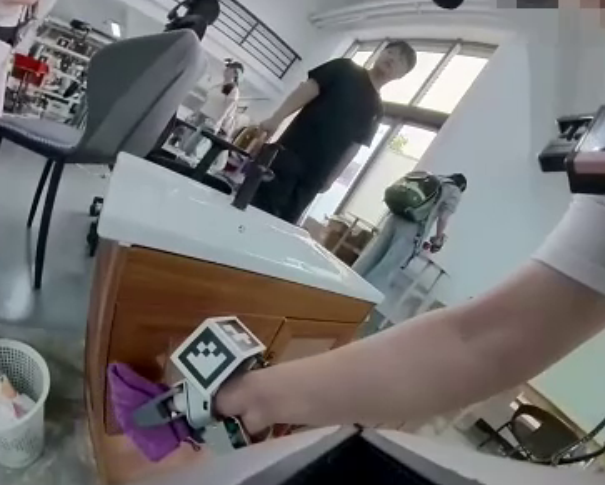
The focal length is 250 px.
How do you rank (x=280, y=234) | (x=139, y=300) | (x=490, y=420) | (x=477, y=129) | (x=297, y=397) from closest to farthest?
(x=297, y=397) → (x=139, y=300) → (x=280, y=234) → (x=490, y=420) → (x=477, y=129)

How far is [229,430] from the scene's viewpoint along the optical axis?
244 millimetres

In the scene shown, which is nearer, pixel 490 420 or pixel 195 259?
pixel 195 259

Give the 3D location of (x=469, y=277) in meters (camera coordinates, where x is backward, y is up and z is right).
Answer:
(-2.340, -0.314, 1.800)

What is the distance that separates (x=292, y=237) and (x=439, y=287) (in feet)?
7.828

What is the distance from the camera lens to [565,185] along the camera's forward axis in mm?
1877

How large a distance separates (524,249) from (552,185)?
0.840 metres

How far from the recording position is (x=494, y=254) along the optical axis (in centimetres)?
223.2

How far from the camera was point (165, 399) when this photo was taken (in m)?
0.257

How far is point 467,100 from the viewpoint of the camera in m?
2.984

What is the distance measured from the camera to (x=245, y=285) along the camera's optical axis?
1.292 feet

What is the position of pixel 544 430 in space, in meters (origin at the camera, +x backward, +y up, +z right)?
(-0.933, -1.285, 1.713)

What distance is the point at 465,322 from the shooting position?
0.204 meters

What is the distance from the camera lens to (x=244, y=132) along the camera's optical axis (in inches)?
244.28

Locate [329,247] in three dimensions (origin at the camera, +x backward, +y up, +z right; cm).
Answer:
(-290.7, -5.2, 30.2)

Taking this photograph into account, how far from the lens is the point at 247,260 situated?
37.7 centimetres

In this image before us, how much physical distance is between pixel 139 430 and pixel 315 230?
2.766m

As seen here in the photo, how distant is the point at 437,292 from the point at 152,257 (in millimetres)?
2847

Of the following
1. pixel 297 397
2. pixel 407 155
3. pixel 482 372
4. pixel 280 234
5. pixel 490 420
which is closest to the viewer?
pixel 482 372

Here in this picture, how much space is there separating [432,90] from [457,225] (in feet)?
9.173

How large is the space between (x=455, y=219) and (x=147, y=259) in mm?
3080

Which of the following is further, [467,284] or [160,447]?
[467,284]

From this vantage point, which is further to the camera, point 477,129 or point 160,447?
point 477,129
